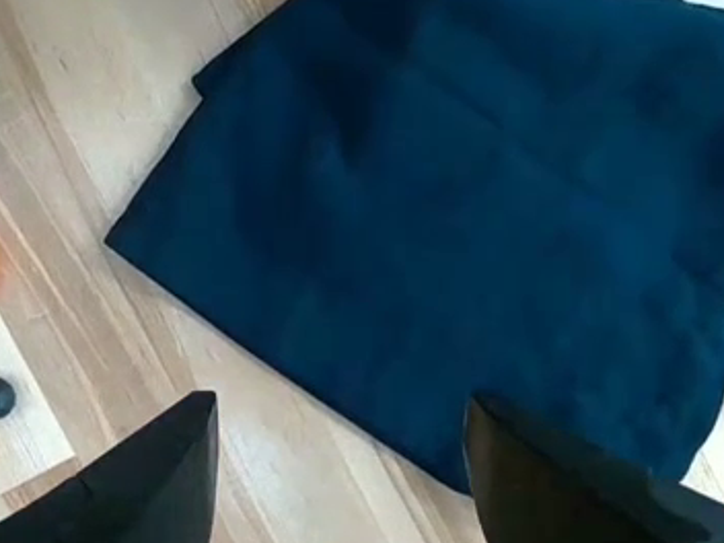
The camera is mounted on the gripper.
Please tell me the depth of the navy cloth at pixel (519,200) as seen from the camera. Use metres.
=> 0.255 m
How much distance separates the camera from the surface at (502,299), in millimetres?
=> 258 mm
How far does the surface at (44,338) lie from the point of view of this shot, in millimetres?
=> 236 mm
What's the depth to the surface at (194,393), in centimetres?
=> 10.2 cm
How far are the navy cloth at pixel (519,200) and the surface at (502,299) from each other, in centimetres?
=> 3.7 cm
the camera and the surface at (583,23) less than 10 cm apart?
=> no
